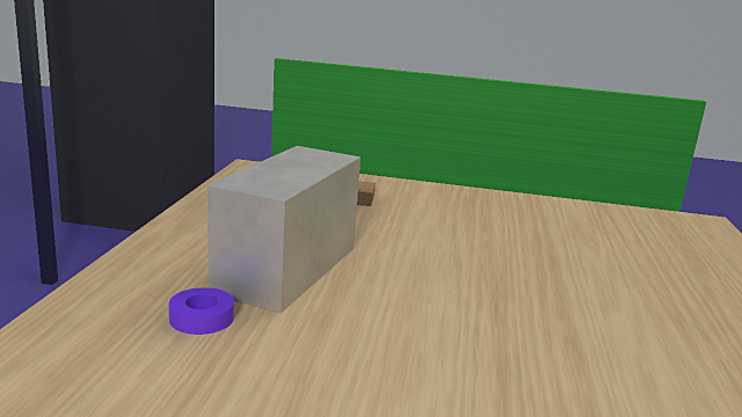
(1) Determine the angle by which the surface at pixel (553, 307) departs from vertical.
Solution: 90 deg
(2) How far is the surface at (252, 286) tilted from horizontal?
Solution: 90 deg
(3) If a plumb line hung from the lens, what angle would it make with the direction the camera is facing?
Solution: 71 deg
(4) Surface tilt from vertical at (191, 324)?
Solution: 0 deg
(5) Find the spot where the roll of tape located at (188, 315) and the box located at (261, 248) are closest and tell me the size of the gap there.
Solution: 1.5 cm
